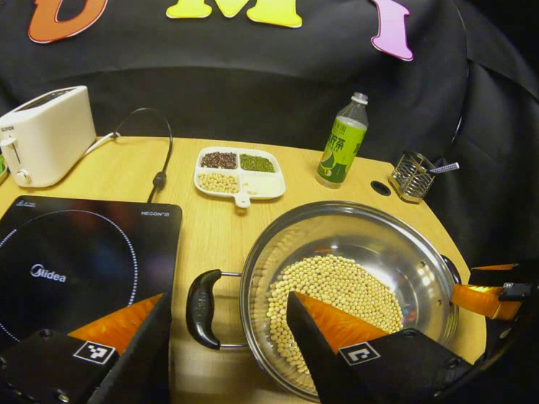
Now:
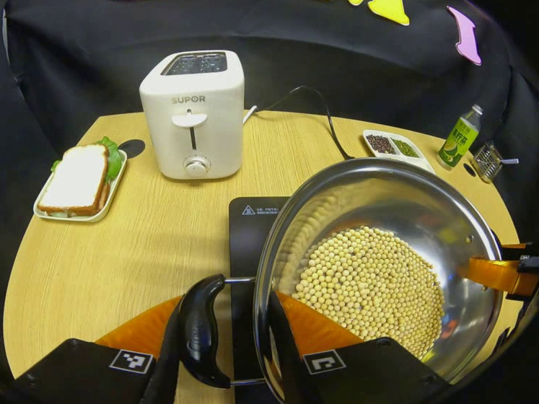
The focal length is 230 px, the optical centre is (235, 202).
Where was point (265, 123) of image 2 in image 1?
[115, 146]
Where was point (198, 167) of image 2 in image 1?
[22, 176]
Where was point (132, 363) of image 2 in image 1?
on the gripper
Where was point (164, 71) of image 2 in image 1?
[23, 107]
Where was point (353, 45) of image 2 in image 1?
[224, 62]
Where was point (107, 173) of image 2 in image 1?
out of view
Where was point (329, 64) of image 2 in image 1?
[198, 86]
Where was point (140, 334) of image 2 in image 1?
on the gripper
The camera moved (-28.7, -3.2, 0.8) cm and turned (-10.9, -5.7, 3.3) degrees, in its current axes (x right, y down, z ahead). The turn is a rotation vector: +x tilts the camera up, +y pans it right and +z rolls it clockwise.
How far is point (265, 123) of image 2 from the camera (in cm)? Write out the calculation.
In image 1: (115, 146)
Lens distortion: too large to triangulate
Depth ≈ 42.3 cm
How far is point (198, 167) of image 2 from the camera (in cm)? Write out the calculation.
In image 1: (22, 176)
Lens distortion: too large to triangulate
Depth ≈ 27.5 cm
